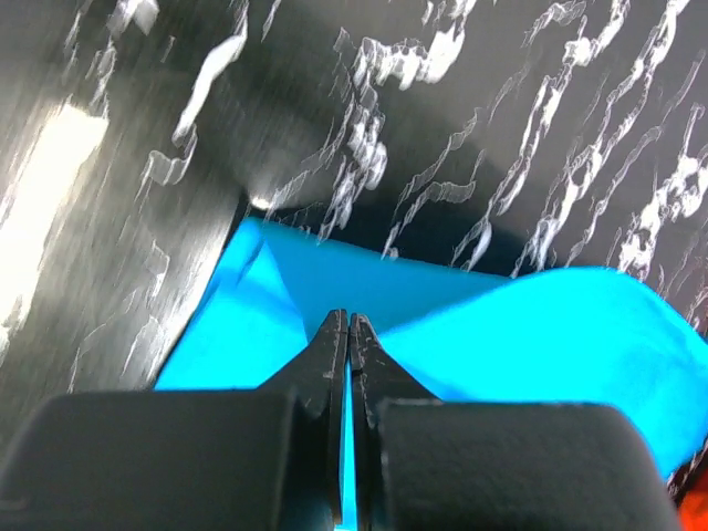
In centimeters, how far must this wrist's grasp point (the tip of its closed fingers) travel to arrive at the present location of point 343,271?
10.3

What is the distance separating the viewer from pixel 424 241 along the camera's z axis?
27.9 centimetres

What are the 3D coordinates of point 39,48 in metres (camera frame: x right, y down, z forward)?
(-0.129, -0.090, 0.174)

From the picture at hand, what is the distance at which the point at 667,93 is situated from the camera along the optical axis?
32.1 centimetres

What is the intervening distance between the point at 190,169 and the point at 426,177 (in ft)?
0.45

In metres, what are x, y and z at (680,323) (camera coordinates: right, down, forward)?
(0.303, 0.050, 0.397)

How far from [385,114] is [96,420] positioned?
233 millimetres

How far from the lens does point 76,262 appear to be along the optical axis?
8.08 inches

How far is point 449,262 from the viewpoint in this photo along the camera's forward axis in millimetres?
293

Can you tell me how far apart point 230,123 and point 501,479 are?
0.700ft

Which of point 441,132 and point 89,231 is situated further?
point 441,132

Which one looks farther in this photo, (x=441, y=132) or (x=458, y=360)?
(x=458, y=360)

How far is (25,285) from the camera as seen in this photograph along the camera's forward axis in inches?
7.87

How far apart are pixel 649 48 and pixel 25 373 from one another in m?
0.43

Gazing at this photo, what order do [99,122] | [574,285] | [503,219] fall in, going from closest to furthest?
[99,122] < [503,219] < [574,285]

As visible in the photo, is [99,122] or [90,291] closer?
[99,122]

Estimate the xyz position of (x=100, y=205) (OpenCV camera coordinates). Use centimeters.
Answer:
(-12.0, -3.0, 20.1)

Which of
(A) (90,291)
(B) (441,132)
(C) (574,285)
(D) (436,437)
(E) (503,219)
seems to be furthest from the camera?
(C) (574,285)

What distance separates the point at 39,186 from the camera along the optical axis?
0.19 m

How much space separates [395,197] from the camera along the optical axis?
0.26 metres

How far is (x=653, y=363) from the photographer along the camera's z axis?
1.314ft

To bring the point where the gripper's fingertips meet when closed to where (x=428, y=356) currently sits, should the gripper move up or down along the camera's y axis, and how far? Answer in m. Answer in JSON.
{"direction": "down", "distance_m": 0.039}

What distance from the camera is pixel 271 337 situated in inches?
9.65

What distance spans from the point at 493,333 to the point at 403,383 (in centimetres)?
23.7

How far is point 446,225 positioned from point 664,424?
0.36 meters

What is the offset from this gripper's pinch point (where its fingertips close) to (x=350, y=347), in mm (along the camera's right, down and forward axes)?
(0, 1, -36)

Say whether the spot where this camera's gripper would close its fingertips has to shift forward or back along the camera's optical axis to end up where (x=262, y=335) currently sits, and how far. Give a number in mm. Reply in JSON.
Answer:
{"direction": "forward", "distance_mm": 95}
